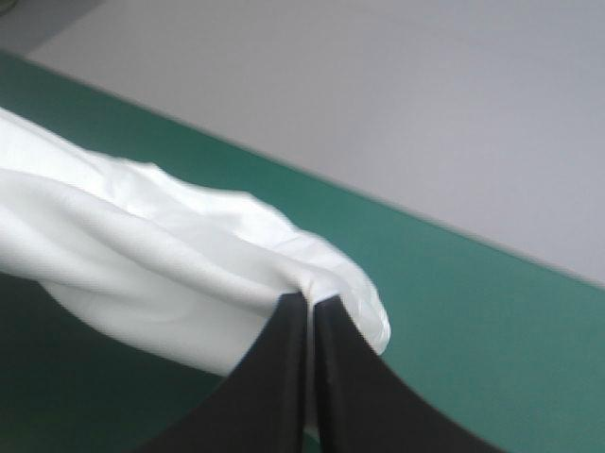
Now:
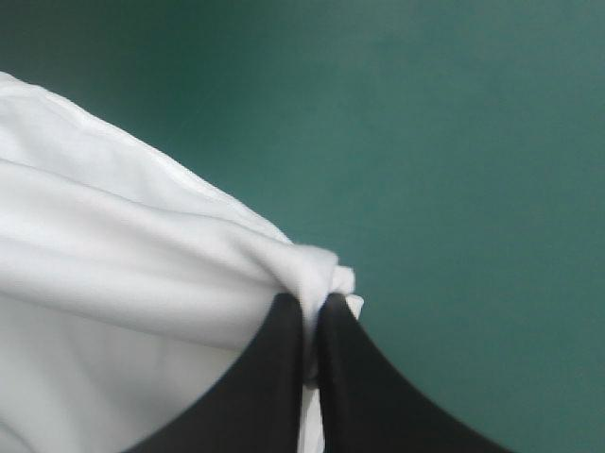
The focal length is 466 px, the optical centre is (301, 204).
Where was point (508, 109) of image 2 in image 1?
out of view
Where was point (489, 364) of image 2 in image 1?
out of view
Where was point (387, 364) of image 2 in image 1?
on the gripper
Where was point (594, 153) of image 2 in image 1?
out of view
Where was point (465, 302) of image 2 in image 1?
out of view
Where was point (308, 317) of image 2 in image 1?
moved
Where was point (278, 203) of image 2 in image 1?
out of view
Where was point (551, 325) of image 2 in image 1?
out of view
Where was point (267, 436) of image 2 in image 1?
on the gripper
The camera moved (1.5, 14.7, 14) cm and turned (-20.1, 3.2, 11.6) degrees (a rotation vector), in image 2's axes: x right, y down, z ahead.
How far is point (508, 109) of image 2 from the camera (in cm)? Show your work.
Same point in image 1: out of view, so can't triangulate
Estimated depth ≈ 27.2 cm
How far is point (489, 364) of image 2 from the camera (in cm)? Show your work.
Same point in image 1: out of view, so can't triangulate
Estimated depth ≈ 23.1 cm
